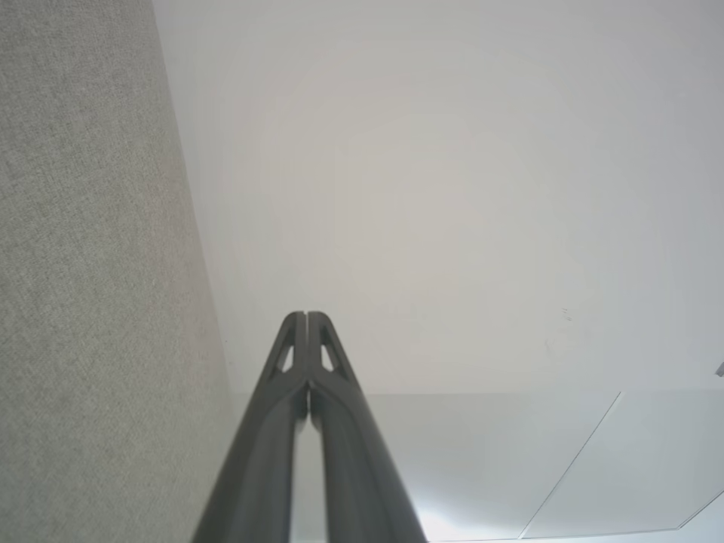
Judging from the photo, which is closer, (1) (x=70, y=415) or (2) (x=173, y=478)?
(1) (x=70, y=415)

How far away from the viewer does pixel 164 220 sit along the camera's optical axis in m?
0.297

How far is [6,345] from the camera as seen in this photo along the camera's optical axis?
14.0 cm

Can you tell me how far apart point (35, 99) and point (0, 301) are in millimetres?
98

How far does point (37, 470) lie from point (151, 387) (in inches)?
4.33

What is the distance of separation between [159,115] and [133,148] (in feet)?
0.238

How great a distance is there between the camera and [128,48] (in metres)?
0.246

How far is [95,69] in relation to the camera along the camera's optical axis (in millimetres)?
202

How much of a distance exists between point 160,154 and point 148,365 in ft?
0.574

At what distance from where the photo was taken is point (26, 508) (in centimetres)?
15.4

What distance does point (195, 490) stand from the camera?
1.242ft

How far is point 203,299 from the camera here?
40.9 cm

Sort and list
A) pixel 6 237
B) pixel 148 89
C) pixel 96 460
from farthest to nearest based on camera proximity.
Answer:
pixel 148 89
pixel 96 460
pixel 6 237

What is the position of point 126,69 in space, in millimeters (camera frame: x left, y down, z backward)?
(169, -146, -240)

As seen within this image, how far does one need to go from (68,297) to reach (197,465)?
0.276 meters

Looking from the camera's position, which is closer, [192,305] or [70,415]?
[70,415]

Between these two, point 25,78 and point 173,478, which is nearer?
point 25,78

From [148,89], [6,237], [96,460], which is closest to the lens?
[6,237]

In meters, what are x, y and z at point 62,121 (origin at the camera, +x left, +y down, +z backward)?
(0.158, -0.080, -0.173)

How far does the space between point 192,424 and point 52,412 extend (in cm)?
21.5

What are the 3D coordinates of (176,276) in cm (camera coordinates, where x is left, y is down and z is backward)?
(17.0, 0.5, -32.2)

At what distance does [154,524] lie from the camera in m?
0.279

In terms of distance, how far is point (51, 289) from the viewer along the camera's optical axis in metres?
0.166
